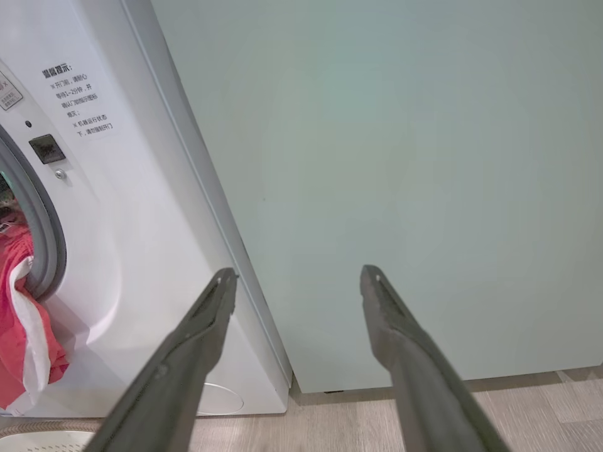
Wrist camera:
sensor-to-surface at (179,103) distance	22 centimetres
additional distance the surface at (387,397) beyond the surface at (59,282)	16 centimetres
the surface at (142,244) depth (from camera)	28 centimetres
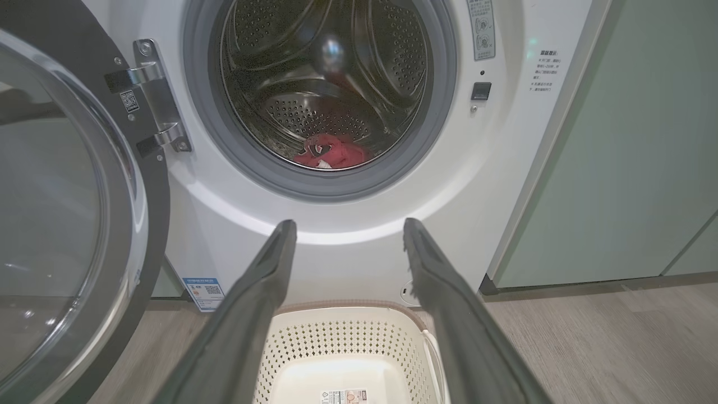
sensor-to-surface at (512,128) distance	36 centimetres
additional distance the surface at (516,270) beyond the surface at (470,195)	13 centimetres
the surface at (275,381) depth (from camera)	50 centimetres
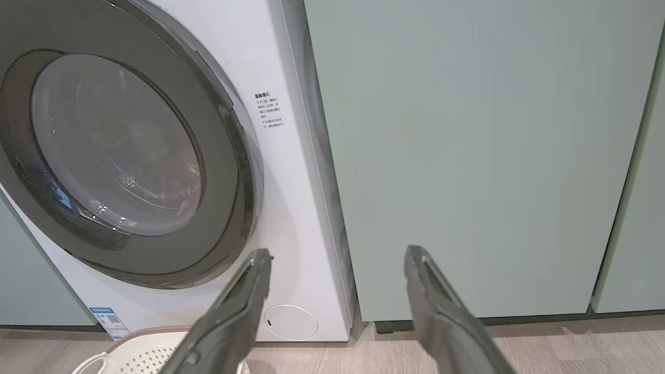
sensor-to-surface at (242,134) distance	46 centimetres
additional distance the surface at (107,320) beyond the surface at (170,79)	32 centimetres
the surface at (131,339) depth (from camera)	63 centimetres
